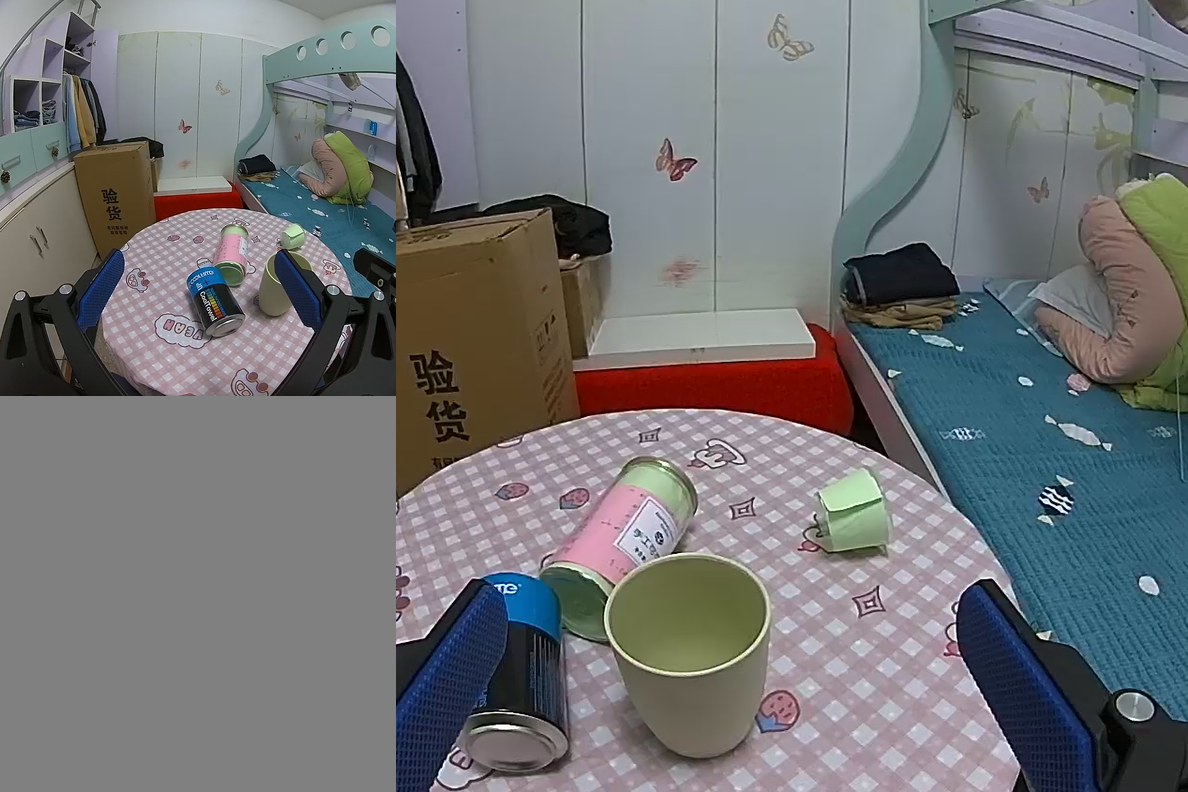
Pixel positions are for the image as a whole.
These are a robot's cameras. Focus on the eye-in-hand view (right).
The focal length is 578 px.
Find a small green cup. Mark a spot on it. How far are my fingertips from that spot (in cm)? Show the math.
Where the fingertips would meet: at (736, 582), depth: about 12.9 cm
Small green cup: at (853, 513), depth: about 41.8 cm
Forward = object depth - fingertip depth = 41.8 - 12.9 = 28.9 cm
Right of the fingertips: about 8.9 cm
Down from the fingertips: about 3.1 cm
Distance = sqrt(forward^2 + right^2 + down^2) = sqrt(28.9^2 + 8.9^2 + 3.1^2) = 30.4 cm
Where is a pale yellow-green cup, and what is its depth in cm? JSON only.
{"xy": [689, 654], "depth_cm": 31.9}
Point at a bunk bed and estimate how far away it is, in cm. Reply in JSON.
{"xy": [1153, 495], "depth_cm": 90.5}
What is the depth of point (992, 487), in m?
0.974
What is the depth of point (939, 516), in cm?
47.9
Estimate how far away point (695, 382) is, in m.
1.560
